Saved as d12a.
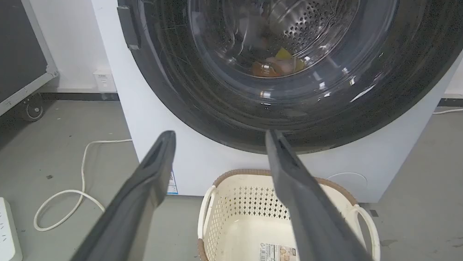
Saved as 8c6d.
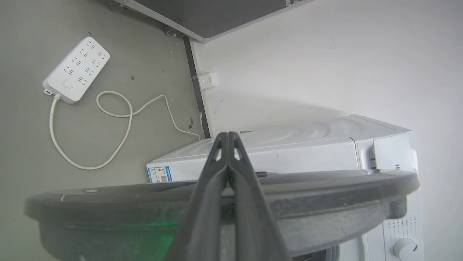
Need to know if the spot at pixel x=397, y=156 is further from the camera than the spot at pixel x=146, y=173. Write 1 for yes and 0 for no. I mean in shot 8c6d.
0

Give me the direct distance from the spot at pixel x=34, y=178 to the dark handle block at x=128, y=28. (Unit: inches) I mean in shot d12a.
Best guess: 28 inches.

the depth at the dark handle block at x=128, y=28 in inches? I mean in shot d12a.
About 13 inches from the camera.

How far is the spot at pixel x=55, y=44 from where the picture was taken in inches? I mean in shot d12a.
Approximately 37 inches.

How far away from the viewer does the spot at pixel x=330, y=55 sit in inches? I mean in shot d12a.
Its depth is about 16 inches.

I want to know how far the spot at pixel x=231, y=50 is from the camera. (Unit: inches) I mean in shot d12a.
The depth is 16 inches.

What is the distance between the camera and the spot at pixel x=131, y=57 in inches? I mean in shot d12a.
Roughly 15 inches.

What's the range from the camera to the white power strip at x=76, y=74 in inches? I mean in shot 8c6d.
Approximately 21 inches.

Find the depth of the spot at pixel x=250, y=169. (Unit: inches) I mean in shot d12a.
It's about 21 inches away.

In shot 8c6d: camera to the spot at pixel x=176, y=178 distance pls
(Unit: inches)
About 26 inches from the camera.

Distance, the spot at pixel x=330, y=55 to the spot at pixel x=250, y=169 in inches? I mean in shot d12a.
Around 11 inches.

